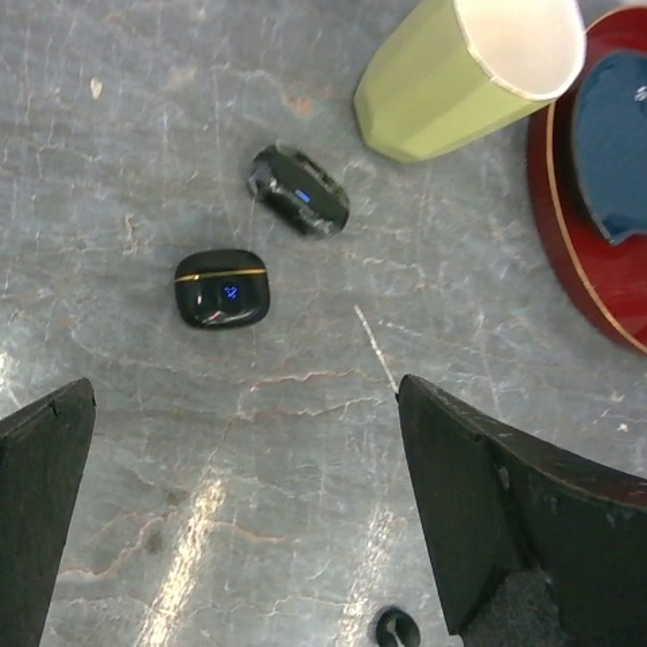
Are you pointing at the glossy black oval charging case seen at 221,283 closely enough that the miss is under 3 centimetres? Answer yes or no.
no
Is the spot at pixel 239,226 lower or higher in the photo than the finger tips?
In the photo, the spot at pixel 239,226 appears higher than the finger tips.
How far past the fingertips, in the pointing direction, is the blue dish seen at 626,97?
Close to 31.7 centimetres.
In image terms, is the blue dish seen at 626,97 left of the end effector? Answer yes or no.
no
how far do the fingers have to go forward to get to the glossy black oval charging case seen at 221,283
About 11.8 centimetres along the axis.
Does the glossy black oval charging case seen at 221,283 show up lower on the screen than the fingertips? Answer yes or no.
No.
